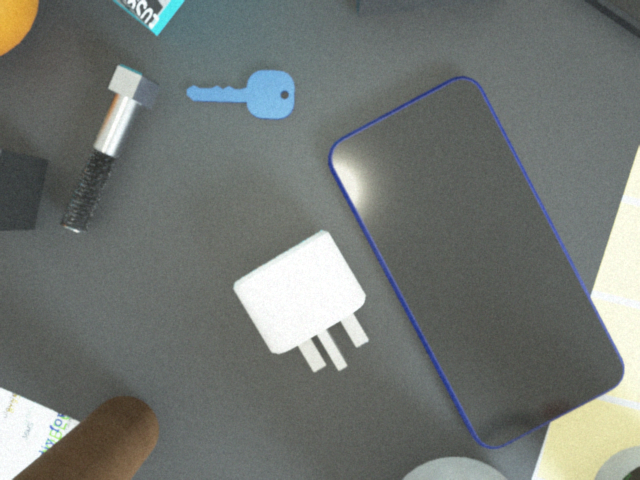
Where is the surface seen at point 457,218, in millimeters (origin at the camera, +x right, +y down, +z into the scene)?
(61, -10, 229)

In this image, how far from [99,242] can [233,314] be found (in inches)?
2.75

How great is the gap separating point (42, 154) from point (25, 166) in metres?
0.02

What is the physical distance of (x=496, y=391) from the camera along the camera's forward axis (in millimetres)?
232

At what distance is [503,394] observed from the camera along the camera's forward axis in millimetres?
232

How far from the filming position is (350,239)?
9.36 inches

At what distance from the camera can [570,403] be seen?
0.760ft

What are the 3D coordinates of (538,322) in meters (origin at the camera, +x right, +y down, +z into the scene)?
(0.097, 0.037, 0.230)

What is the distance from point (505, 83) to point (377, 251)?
0.10 m

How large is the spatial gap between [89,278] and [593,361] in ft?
0.76

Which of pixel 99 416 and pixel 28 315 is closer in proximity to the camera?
pixel 99 416

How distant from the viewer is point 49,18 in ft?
0.77

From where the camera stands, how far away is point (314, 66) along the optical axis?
0.771 ft

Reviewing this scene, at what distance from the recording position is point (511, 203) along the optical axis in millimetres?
229

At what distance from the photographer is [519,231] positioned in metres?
0.23

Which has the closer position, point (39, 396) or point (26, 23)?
point (26, 23)
